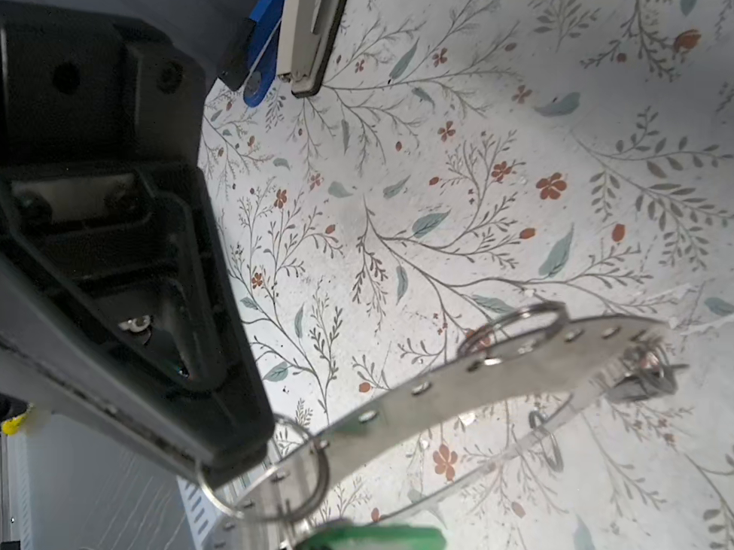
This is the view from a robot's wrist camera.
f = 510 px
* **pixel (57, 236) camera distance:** 0.107 m
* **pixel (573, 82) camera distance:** 0.331 m
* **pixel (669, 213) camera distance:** 0.279 m
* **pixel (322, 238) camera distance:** 0.437 m
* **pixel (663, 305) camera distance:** 0.270 m
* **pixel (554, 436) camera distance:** 0.284 m
